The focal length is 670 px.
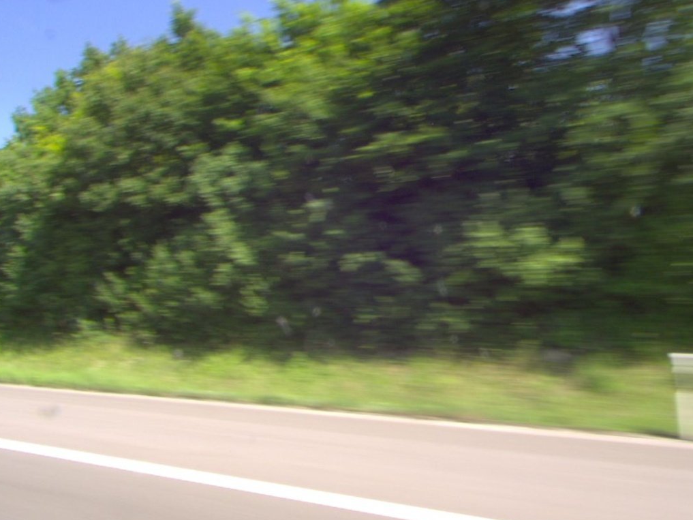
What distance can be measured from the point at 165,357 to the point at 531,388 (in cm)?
1068

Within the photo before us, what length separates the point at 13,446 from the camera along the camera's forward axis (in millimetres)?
8288

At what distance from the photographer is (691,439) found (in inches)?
321

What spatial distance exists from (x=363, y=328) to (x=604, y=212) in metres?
6.08

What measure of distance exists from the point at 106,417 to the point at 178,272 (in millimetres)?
8866

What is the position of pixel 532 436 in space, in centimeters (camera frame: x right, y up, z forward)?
(247, -224, 859)

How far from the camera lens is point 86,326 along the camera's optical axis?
2144 cm

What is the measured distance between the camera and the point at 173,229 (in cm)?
2137

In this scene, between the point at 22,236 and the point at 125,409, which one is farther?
the point at 22,236

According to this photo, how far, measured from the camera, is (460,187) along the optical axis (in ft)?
48.2

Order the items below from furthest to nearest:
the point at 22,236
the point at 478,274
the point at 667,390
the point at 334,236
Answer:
the point at 22,236, the point at 334,236, the point at 478,274, the point at 667,390

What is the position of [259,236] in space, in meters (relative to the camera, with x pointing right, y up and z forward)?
(-2.30, 0.58, 18.22)

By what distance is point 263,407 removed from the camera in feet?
39.0

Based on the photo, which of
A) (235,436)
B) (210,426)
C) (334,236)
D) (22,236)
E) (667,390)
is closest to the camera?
(235,436)

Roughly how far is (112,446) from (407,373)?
731 cm

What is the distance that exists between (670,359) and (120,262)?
16385 millimetres

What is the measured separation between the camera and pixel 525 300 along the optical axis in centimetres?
1331

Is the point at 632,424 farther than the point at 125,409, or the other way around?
the point at 125,409

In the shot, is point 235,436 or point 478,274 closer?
point 235,436

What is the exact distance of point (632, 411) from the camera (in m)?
10.5

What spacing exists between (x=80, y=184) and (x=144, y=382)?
27.9ft

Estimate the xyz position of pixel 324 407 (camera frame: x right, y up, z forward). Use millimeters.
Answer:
(-364, -2432, 11314)

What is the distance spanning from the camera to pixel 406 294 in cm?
1464
